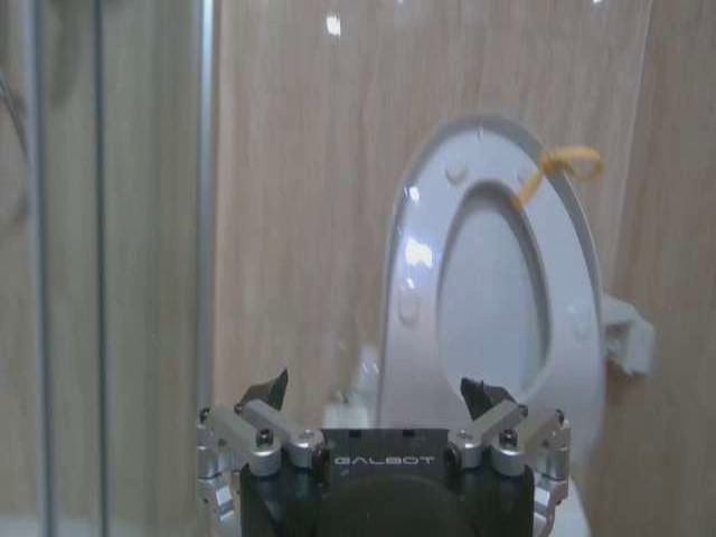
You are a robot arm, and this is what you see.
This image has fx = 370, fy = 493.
how much farther the point at <611, 379> is than the point at <510, 263> = 12.7 inches
farther target (the point at <389, 75>, the point at <414, 217>) = The point at <389, 75>
range the point at <178, 135> to the point at <389, 75> = 20.4 inches
the point at <517, 52> range from camera = 36.7 inches
the point at <267, 212> observed depth = 37.3 inches
estimated 3D distance, the point at <267, 212> to the point at <510, 263> = 23.5 inches
